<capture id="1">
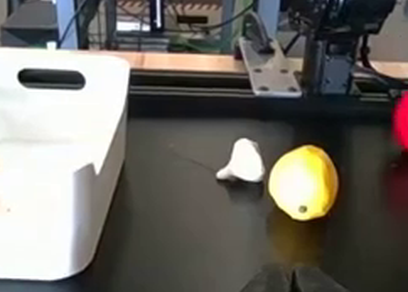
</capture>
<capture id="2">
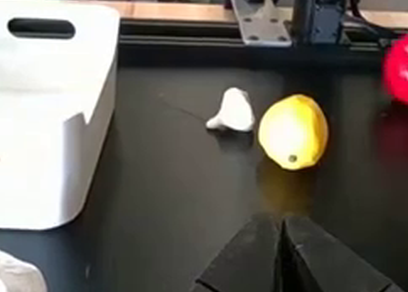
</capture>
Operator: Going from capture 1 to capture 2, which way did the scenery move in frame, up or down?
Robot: up
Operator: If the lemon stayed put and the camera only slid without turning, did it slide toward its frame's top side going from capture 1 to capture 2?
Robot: no
